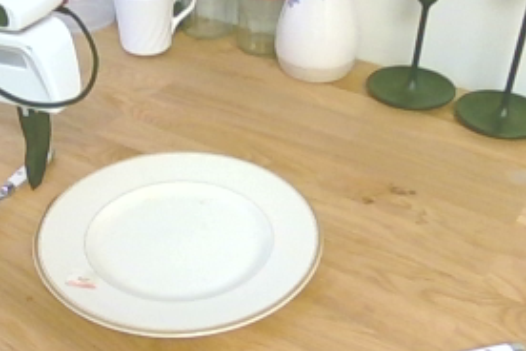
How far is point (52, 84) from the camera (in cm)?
62.4
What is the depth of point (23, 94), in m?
0.647
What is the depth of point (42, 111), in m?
0.673
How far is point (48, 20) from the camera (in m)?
0.623
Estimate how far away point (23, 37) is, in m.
0.601
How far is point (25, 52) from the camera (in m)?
0.617
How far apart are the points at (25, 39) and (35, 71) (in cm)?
3.2
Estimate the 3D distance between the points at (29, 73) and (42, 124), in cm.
6.8
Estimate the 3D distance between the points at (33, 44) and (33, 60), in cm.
1.5
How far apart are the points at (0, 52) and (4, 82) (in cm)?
2.7
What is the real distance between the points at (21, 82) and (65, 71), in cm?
4.1
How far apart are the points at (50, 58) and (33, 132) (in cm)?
8.9
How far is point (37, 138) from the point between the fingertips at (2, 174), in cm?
8.2
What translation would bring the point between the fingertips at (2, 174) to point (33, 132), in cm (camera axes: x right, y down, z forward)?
4.6, -3.4, -6.8
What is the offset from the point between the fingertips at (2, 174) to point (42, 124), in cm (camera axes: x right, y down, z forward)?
5.3, -4.2, -5.9
